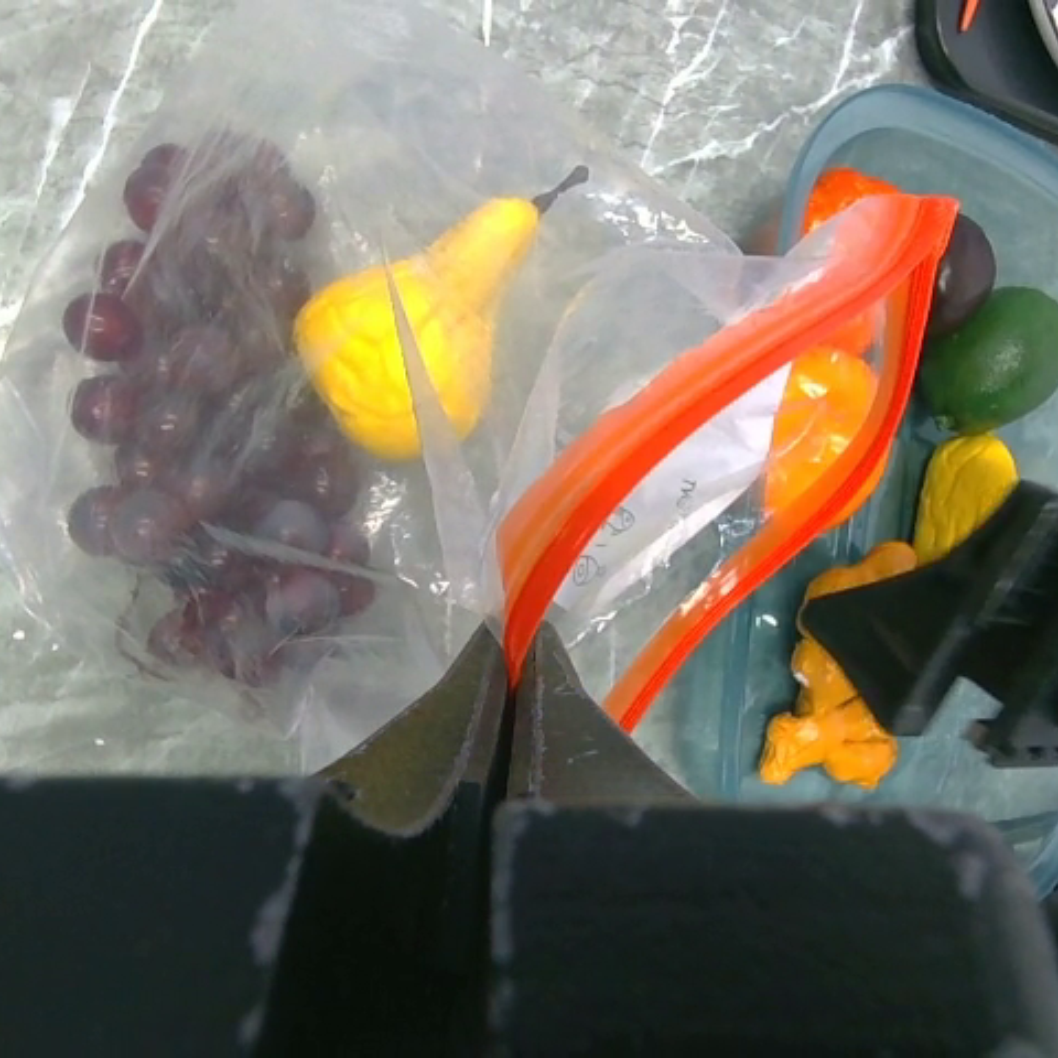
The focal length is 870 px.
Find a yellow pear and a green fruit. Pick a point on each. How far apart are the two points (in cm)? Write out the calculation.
Yellow pear: at (452, 285), depth ≈ 25.6 cm
Green fruit: at (990, 373), depth ≈ 42.4 cm
Gap in the image plane ≈ 24.5 cm
Depth gap = 42.4 - 25.6 = 16.8 cm
Distance = √(gap in the image plane² + depth gap²) = √(24.5² + 16.8²) = 29.7 cm
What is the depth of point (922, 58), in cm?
47.1
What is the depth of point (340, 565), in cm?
27.5
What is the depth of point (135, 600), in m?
0.275
